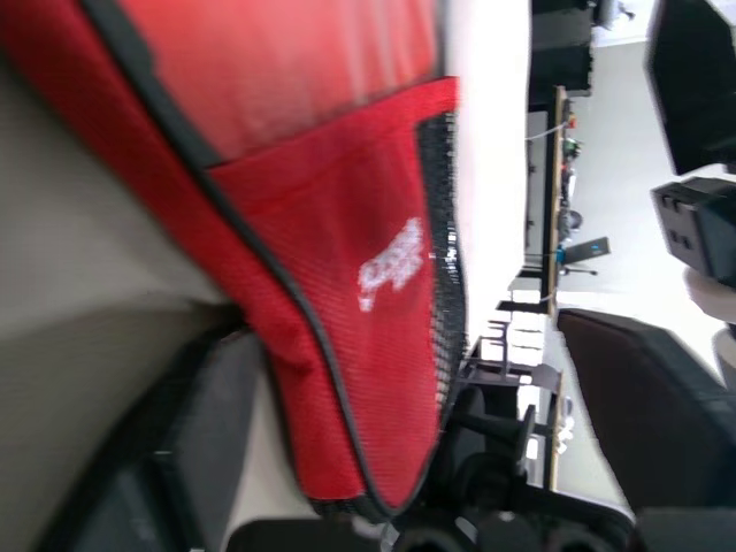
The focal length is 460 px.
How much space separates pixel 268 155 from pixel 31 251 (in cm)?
4.3

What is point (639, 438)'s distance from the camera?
0.075m

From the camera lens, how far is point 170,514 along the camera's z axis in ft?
0.212

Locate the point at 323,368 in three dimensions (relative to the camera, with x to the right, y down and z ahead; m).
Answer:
(-0.011, 0.020, 0.105)

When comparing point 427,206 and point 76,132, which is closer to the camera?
point 76,132

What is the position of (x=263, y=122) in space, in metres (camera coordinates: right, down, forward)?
(-0.022, -0.033, 0.091)

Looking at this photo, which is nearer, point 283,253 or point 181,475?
point 181,475

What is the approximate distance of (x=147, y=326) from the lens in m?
0.079

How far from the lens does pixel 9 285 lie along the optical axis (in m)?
0.062

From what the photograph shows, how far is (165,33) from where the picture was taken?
0.246 feet

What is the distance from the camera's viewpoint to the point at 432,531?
0.060 metres

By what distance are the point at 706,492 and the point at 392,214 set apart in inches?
4.01

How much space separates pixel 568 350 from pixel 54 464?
10.1cm

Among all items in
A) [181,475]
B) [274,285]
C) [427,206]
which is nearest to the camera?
[181,475]

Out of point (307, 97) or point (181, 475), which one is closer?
point (181, 475)

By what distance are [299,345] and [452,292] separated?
0.428 feet

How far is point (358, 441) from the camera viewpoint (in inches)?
4.83

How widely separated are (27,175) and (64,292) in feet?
0.059

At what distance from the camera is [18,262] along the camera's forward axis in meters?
0.062

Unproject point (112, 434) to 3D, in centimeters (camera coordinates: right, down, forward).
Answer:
(-4.3, 2.5, 7.4)

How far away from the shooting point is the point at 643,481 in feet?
0.245

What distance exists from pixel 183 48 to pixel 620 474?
0.109 m

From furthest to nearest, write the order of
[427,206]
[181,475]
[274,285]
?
[427,206] → [274,285] → [181,475]
